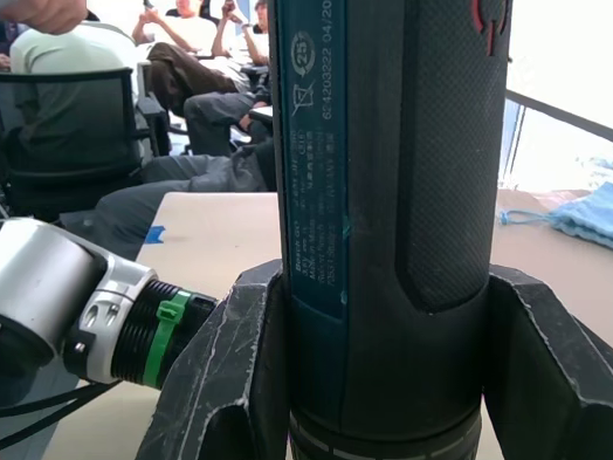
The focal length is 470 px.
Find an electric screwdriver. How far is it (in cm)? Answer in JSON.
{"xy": [390, 57], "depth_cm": 5.9}
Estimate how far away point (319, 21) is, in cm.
6.0
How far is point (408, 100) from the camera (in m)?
0.060
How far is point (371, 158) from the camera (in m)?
0.062
